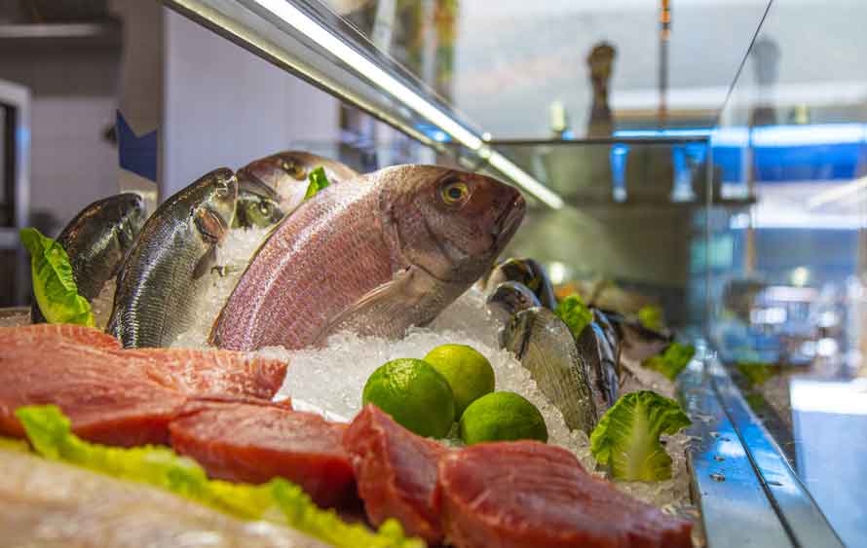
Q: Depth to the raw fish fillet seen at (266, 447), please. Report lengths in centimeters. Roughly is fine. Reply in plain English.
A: It's about 69 centimeters away.
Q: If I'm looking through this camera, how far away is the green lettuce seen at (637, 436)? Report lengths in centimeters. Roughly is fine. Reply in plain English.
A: Close to 81 centimeters.
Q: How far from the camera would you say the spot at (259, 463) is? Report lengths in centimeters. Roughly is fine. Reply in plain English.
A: About 69 centimeters from the camera.
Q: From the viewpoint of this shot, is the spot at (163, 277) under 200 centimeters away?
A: yes
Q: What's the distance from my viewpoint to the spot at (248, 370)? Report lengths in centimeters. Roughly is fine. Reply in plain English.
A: The depth is 81 centimeters.
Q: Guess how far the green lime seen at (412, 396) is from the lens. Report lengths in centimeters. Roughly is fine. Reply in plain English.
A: Estimated at 81 centimeters.
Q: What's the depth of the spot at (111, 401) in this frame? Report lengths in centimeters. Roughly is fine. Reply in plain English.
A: Its depth is about 73 centimeters.
